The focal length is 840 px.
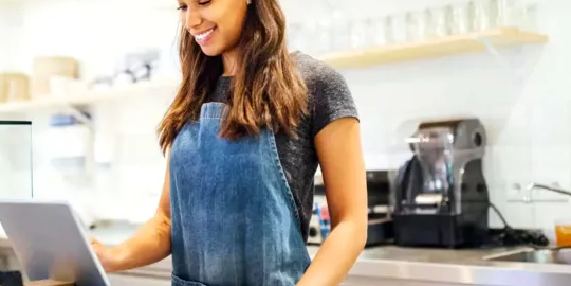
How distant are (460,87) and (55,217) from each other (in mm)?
2105

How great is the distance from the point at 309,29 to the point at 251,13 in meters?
1.51

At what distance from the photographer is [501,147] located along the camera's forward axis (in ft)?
9.21

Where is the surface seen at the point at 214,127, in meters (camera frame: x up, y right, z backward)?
(0.03, -0.13, -1.51)

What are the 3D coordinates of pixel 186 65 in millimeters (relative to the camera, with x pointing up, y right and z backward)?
(150, -191, -1607)

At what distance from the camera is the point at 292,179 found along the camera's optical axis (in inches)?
58.6

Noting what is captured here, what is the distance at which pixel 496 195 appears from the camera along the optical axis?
2812 mm

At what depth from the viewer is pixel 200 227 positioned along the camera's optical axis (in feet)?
4.90

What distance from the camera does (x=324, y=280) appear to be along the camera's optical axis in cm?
138

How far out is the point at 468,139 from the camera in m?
2.72

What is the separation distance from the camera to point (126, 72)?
3724 mm

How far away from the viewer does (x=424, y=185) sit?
8.94ft

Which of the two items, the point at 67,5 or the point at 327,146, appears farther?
the point at 67,5

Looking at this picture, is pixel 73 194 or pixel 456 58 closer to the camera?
pixel 456 58

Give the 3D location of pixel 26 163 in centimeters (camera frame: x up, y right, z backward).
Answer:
(-3, -33, -104)

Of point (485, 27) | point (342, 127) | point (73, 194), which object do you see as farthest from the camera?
point (73, 194)

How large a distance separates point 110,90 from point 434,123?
1.56 meters

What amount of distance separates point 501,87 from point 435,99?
0.24m

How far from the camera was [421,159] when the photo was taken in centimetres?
275

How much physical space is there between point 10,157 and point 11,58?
2.58 metres

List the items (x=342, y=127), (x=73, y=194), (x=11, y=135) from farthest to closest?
(x=73, y=194) > (x=342, y=127) > (x=11, y=135)

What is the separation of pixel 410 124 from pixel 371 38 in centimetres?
34

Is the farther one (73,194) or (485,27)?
(73,194)
